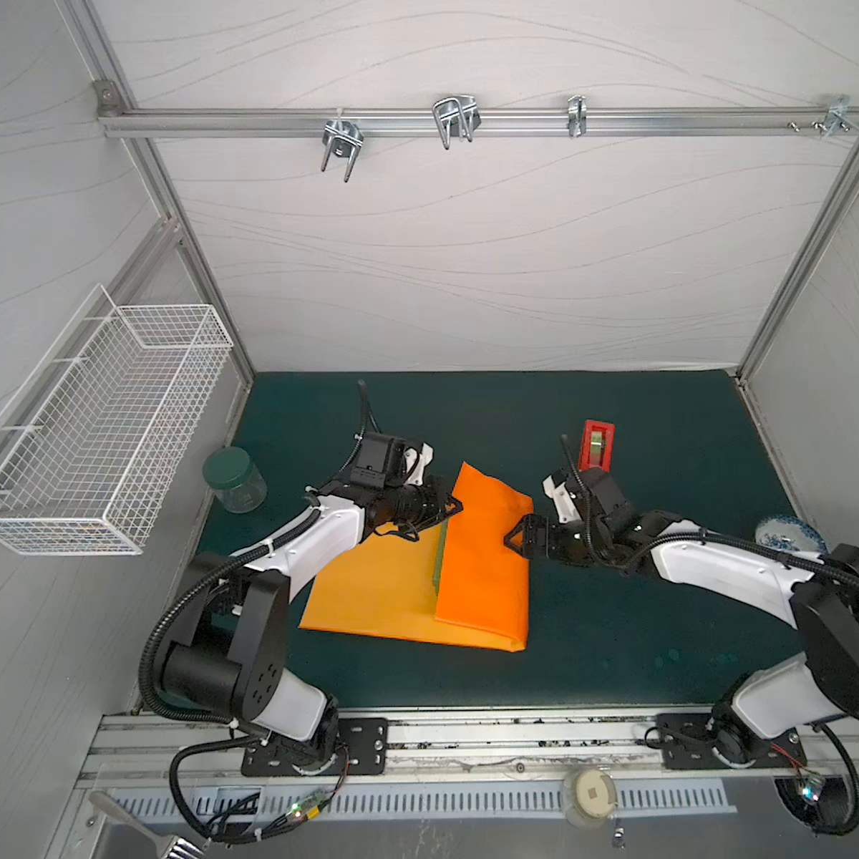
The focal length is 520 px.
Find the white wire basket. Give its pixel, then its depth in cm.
(91, 449), 70.6 cm
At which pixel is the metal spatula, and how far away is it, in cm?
(171, 846), 67.0 cm
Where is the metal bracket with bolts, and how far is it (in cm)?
(838, 119), 78.8 cm
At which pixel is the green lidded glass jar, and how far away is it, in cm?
(231, 473), 93.1 cm
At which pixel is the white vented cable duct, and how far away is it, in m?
(175, 802), 0.677 m
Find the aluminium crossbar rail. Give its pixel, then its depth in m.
(113, 122), 0.793 m
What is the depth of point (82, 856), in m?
0.68
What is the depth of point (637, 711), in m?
0.79
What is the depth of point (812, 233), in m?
1.00
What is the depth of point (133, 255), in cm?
86.7
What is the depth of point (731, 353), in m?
1.24
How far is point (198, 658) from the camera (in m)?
0.45
